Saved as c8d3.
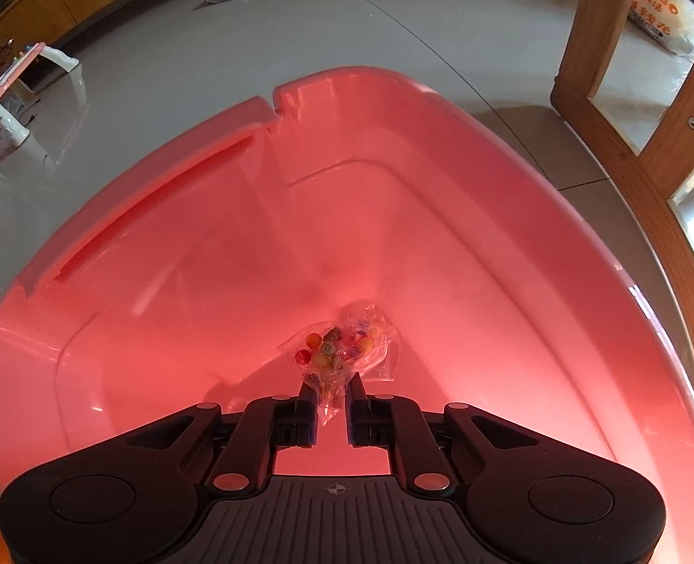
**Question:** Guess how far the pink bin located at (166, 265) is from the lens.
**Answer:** 0.107 m

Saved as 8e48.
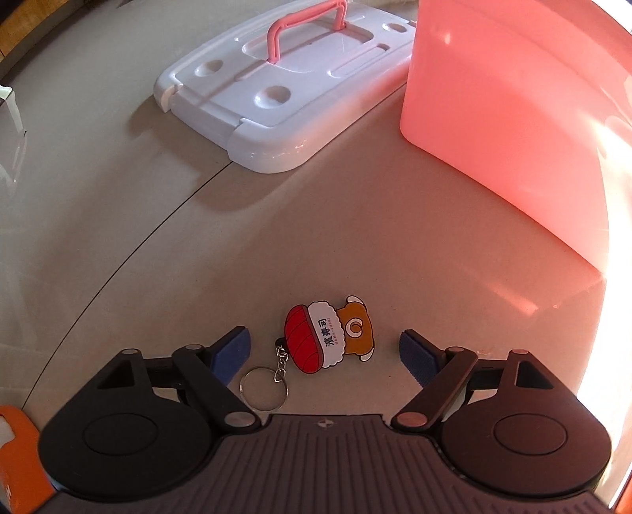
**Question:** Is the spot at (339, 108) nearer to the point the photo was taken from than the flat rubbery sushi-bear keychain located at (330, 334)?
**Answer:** no

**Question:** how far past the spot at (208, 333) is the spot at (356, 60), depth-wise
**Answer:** 0.054 m

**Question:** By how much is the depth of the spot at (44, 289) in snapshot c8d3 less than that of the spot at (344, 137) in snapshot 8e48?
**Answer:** 0.124 m

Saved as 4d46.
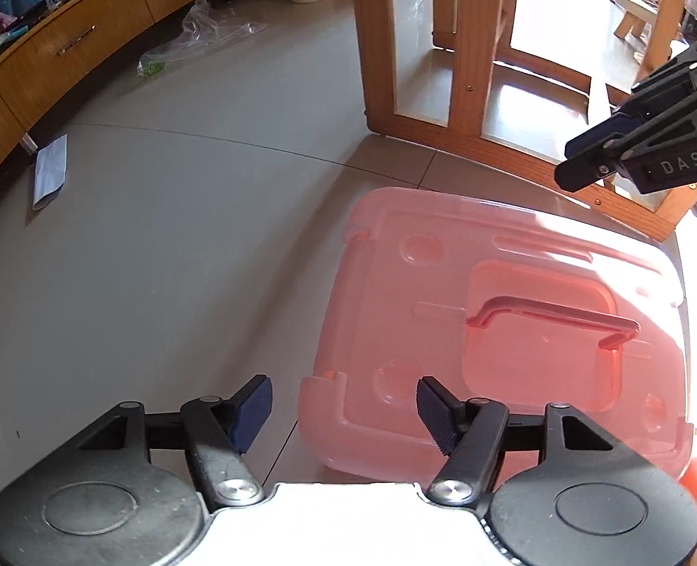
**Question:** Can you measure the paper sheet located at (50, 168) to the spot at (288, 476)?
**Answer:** 0.884 m

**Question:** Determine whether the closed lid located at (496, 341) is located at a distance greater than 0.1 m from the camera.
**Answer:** yes

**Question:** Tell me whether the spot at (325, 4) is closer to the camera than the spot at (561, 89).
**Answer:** no

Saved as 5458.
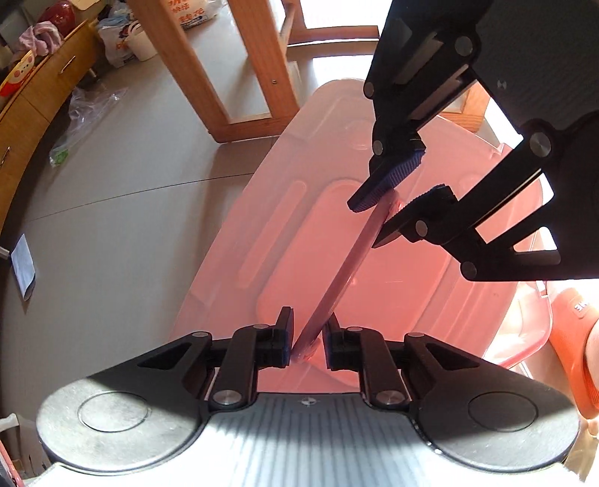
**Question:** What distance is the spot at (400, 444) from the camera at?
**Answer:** 0.042 m

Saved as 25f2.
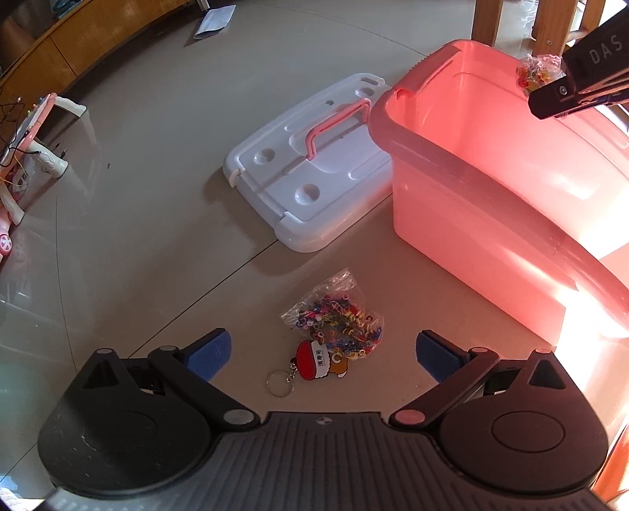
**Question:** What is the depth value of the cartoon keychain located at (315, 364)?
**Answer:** 0.255 m

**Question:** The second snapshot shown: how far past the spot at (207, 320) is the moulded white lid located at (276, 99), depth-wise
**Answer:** 0.034 m

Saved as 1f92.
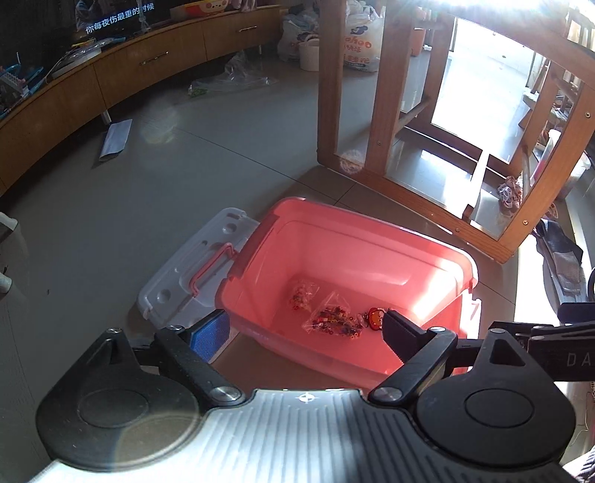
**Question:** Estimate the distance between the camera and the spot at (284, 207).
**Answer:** 0.359 m

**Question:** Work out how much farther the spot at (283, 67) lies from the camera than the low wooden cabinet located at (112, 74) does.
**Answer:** 0.482 m

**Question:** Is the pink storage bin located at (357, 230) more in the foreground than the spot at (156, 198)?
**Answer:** yes

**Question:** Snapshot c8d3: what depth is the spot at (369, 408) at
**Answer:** 0.096 m

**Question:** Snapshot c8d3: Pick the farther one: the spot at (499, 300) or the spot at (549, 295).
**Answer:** the spot at (499, 300)

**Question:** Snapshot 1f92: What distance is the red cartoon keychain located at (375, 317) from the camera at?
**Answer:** 0.413 m

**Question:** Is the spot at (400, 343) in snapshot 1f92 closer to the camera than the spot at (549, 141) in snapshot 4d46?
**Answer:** yes

